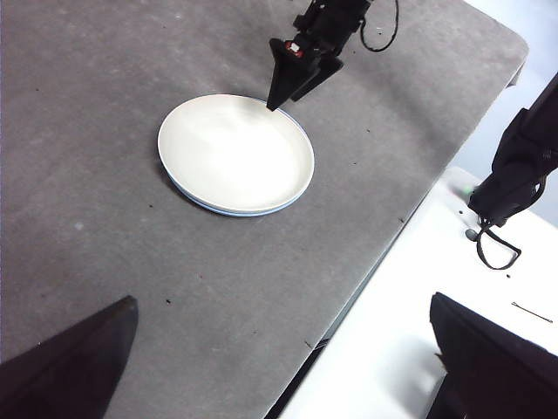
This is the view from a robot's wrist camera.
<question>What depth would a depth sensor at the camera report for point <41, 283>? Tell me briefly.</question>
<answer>Somewhere near 0.410 m.</answer>
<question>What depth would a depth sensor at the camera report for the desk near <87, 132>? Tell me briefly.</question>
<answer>Somewhere near 0.516 m.</answer>
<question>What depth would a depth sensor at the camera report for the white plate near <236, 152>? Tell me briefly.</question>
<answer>Somewhere near 0.536 m.</answer>
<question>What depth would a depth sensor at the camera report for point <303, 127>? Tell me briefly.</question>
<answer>Somewhere near 0.597 m.</answer>
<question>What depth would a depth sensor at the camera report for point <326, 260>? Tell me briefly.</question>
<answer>Somewhere near 0.489 m.</answer>
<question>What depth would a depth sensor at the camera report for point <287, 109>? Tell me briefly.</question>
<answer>Somewhere near 0.609 m.</answer>
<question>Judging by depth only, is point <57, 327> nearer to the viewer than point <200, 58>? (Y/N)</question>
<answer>Y.</answer>
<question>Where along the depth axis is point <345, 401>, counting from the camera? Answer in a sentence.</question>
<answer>It's 0.409 m away.</answer>
